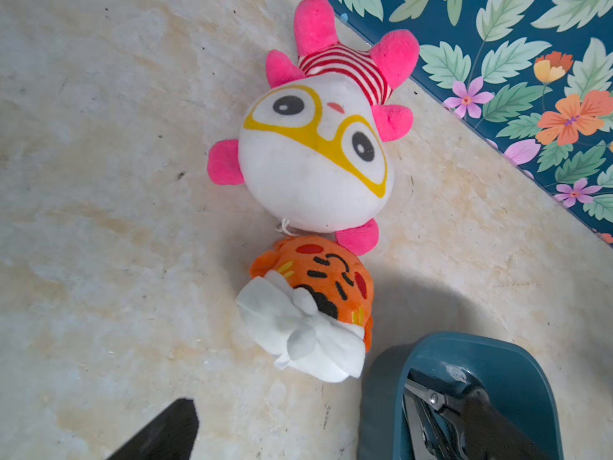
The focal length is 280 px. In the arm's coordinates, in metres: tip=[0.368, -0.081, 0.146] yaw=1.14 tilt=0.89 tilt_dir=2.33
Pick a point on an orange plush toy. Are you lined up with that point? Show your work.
Orange plush toy: at (319, 274)
Going straight down, the gripper lands at: (259, 383)
Offset right in the image ≈ 0.023 m
Offset up in the image ≈ 0.065 m
Image right, in the arm's axes = (cos(yaw), sin(yaw)) = (cos(1.14), sin(1.14)) = (0.418, 0.909)
Image up, in the arm's axes = (-sin(yaw), cos(yaw)) = (-0.909, 0.418)
Move = offset right × image right + offset up × image up = 0.023 × (0.418, 0.909) + 0.065 × (-0.909, 0.418) = (-0.049, 0.048) m
New position = tip + move = (0.368, -0.081) + (-0.049, 0.048) = (0.319, -0.033) m
Distance to move = √((-0.049)² + 0.048²) = 0.069 m
Lined up (within 0.02 m)? 0.069 ≥ 0.02, so no
